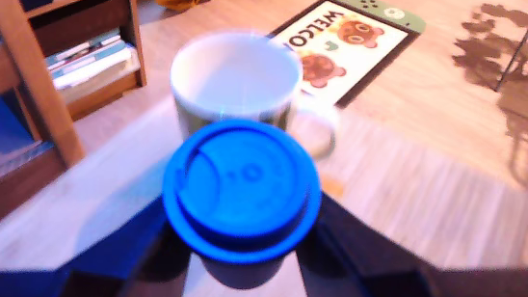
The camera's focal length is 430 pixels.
What's the minimum gripper opening that fits around the dark blue coffee capsule? Tell me briefly.
=> About 36 mm, judging by the image.
Quick one: depth of the welcome mat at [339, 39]? Tell me briefly.
=> It's about 1736 mm away.
Report the depth value at the white coffee cup. Tell me briefly.
=> About 319 mm from the camera.
How far off is the dark blue coffee capsule from whoever took this picture? Tell me briefly.
=> Somewhere near 97 mm.
